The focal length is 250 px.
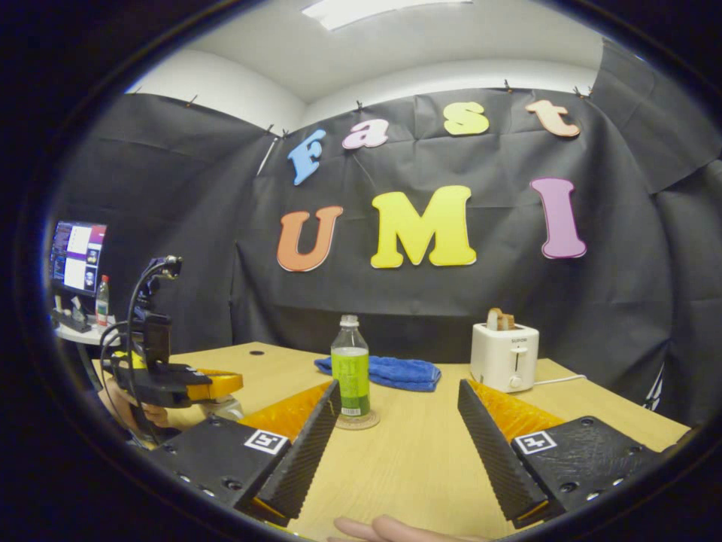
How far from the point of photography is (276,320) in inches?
40.03

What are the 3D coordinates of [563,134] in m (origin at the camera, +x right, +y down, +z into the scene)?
(0.747, -0.634, 0.530)

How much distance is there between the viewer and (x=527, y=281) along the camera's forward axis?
0.570 meters

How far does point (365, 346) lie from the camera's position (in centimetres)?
37.0

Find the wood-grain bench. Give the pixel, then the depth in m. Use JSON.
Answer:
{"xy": [416, 452], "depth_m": 0.236}

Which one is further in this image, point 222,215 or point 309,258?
point 222,215

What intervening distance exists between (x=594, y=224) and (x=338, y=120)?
1.411 m

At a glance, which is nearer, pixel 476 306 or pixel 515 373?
pixel 515 373

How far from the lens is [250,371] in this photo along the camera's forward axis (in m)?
0.588

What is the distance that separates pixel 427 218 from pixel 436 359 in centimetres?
52.8

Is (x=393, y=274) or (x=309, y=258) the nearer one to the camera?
(x=393, y=274)

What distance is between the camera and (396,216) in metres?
0.831

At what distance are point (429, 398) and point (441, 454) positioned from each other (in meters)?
0.214

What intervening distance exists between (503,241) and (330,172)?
33.35 inches

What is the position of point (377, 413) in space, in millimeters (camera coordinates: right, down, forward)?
(18, 296, 371)

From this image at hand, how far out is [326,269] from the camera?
0.926m

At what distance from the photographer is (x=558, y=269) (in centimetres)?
51.8

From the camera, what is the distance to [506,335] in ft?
1.309
